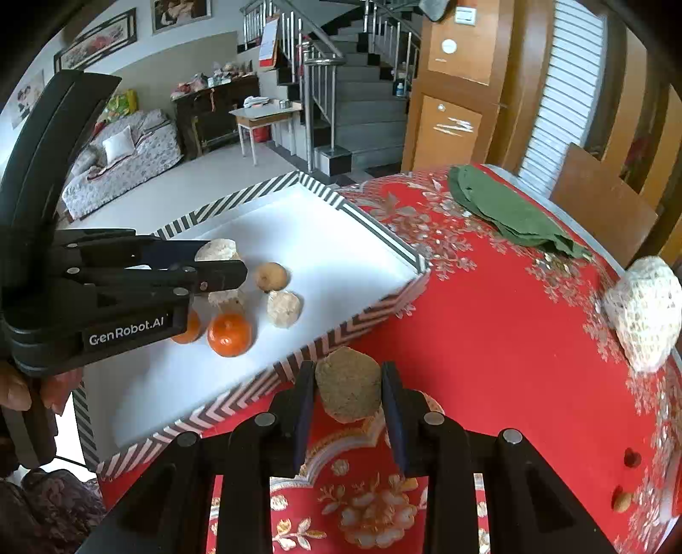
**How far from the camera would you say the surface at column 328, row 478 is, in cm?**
About 14.6 centimeters

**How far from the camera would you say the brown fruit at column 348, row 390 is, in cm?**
About 10.8 centimeters

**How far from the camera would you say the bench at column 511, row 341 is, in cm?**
About 20.9 centimeters

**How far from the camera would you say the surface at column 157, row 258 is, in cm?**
About 13.9 centimeters

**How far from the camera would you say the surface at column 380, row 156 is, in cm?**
About 206.9 centimeters

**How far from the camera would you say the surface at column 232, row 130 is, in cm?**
About 241.5 centimeters

